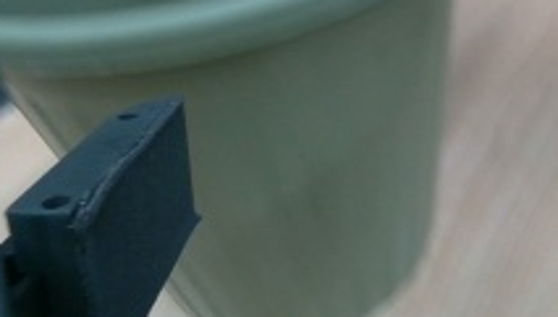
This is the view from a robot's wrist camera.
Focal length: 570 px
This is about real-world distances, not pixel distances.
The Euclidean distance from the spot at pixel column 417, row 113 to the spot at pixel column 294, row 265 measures 82 mm.
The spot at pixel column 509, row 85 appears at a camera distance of 399 mm.
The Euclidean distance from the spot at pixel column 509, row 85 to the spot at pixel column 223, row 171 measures 284 mm.
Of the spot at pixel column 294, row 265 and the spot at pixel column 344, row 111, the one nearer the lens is the spot at pixel column 344, row 111.
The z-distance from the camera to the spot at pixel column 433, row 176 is 270 mm.
